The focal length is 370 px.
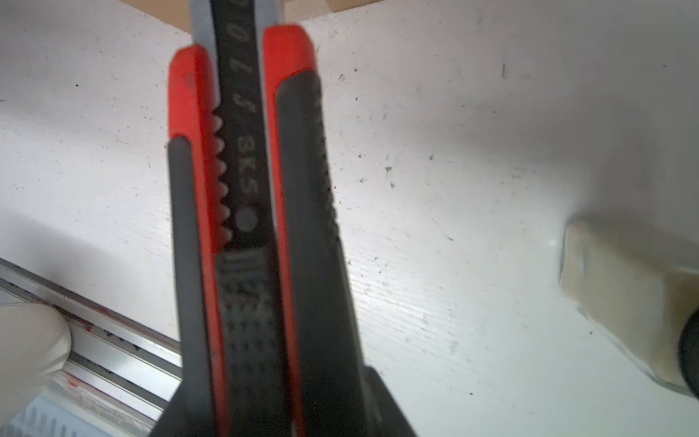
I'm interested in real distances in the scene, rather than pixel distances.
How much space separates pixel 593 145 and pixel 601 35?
5.4cm

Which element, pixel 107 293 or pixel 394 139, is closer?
pixel 394 139

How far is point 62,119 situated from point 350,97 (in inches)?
8.90

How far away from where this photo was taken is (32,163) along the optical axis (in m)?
0.263

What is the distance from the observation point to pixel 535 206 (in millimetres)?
235

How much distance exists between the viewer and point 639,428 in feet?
0.834

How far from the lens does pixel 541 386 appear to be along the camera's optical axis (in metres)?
0.255

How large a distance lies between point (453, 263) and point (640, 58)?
0.455ft

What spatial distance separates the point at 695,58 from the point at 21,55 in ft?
1.428

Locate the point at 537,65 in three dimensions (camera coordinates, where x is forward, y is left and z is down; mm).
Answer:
(220, -101, -80)

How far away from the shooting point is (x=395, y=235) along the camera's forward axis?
0.807ft

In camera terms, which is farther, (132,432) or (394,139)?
(132,432)

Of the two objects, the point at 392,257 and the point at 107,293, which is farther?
the point at 107,293

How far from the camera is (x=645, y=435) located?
0.836 ft

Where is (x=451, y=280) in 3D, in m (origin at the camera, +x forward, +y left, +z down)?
(0.248, -0.058, 0.033)

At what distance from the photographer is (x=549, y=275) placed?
0.795 ft

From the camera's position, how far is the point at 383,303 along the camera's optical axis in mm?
255
